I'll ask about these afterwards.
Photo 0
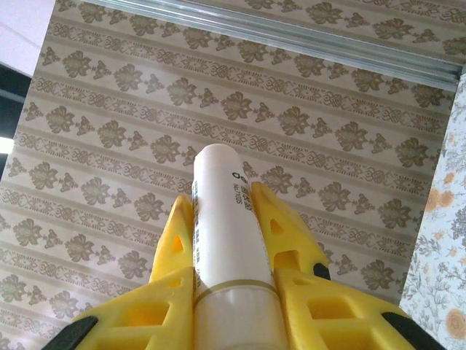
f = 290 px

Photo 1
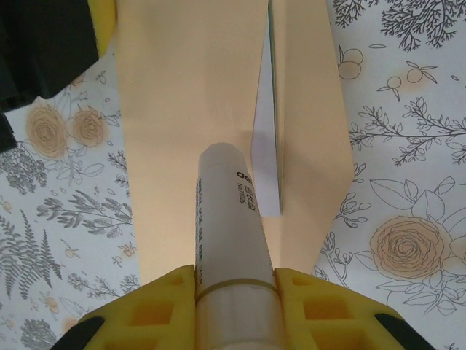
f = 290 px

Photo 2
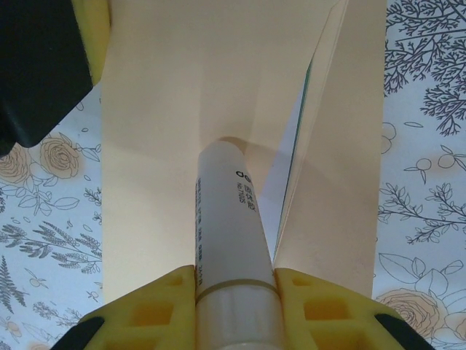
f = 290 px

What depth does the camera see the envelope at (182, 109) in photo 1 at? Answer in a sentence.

The envelope at (182, 109) in photo 1 appears at a camera distance of 17.7cm.

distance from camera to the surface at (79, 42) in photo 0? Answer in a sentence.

The z-distance from the camera to the surface at (79, 42) in photo 0 is 68.9cm.

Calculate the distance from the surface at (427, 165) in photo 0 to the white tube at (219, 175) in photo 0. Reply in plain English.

Straight-line distance, the surface at (427, 165) in photo 0 to the white tube at (219, 175) in photo 0: 67.6cm.

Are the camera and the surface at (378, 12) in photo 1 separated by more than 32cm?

No

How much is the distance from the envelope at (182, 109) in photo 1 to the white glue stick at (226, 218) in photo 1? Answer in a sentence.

The real-world distance between the envelope at (182, 109) in photo 1 and the white glue stick at (226, 218) in photo 1 is approximately 10.4cm.

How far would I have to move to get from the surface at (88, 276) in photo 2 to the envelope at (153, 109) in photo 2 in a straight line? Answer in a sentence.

Measured in 3D, the distance from the surface at (88, 276) in photo 2 to the envelope at (153, 109) in photo 2 is 13.6cm.

